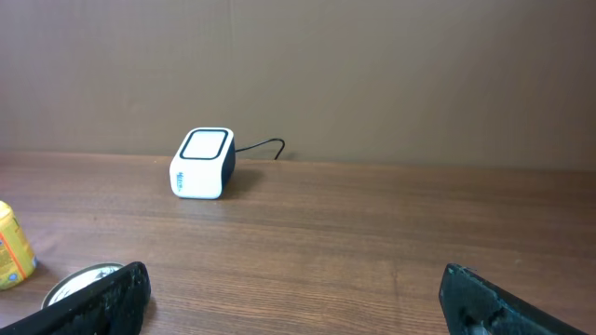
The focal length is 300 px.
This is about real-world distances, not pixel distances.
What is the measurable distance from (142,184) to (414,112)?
0.54 metres

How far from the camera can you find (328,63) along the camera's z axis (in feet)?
1.88

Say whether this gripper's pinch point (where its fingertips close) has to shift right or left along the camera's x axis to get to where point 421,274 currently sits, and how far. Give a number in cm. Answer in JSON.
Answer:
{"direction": "right", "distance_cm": 14.6}

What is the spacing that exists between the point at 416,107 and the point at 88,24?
2.219ft

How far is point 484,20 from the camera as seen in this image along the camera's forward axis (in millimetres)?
509

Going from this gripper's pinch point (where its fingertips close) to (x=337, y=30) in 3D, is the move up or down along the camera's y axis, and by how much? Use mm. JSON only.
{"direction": "up", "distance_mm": 282}

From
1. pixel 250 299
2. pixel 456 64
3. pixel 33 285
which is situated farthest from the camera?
pixel 456 64

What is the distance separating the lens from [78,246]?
0.41 metres

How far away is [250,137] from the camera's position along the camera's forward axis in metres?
0.66

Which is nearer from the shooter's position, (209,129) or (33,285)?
(33,285)

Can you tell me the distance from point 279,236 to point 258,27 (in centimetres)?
38.9

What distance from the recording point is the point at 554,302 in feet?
1.01

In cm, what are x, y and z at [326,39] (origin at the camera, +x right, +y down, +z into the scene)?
(5.7, -23.4, 55.6)

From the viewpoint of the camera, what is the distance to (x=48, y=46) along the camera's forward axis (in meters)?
0.63

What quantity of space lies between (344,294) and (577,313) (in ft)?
0.75

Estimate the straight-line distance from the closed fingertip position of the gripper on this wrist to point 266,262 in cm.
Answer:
28.9

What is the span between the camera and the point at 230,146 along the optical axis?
533mm

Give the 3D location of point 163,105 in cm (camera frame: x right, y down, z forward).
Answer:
(-28.7, -13.2, 65.5)

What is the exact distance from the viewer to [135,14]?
22.97 inches

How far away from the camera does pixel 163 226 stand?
17.42 inches

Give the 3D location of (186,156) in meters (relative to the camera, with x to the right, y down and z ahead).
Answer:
(-0.182, -0.016, 0.507)

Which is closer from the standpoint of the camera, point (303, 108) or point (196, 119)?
point (303, 108)

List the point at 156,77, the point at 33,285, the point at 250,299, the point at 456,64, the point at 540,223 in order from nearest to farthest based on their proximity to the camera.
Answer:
the point at 250,299, the point at 33,285, the point at 540,223, the point at 456,64, the point at 156,77

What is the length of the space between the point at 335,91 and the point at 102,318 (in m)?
0.56

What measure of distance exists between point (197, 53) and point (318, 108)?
0.868 feet

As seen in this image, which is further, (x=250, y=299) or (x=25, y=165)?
(x=25, y=165)

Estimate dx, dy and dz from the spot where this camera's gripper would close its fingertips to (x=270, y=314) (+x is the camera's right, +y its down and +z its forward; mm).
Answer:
(-25, 113, 207)
